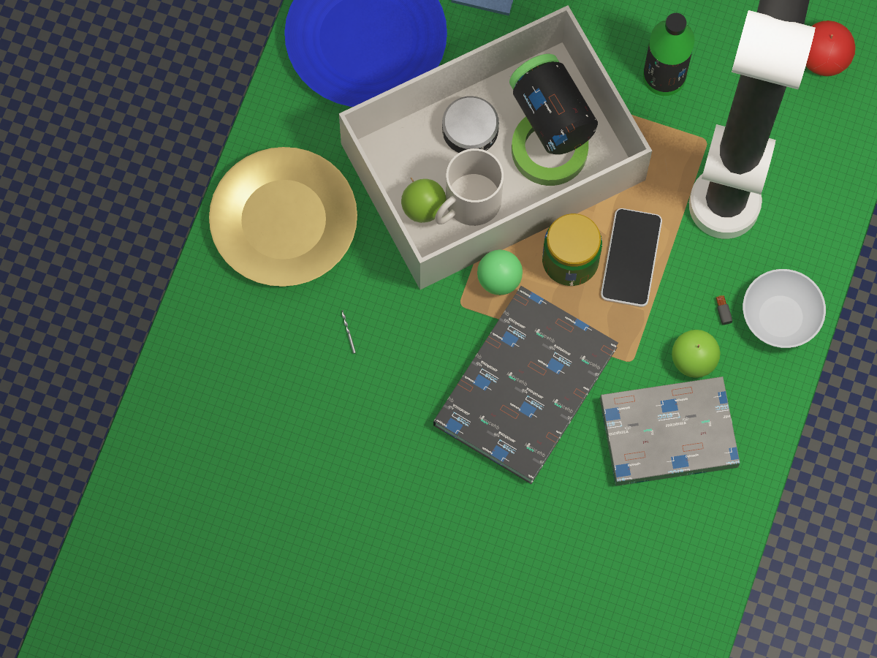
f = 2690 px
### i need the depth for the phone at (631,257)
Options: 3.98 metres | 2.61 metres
3.98 metres

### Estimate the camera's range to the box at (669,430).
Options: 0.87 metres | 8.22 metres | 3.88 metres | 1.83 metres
3.88 metres

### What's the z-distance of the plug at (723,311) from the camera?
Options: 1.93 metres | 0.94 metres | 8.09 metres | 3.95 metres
3.95 metres

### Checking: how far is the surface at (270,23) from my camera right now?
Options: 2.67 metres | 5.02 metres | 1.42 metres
5.02 metres

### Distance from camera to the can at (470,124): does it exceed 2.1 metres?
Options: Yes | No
Yes

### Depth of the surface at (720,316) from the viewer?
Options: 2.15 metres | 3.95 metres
3.95 metres

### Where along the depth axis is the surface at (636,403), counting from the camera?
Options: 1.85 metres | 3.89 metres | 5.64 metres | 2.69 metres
3.89 metres

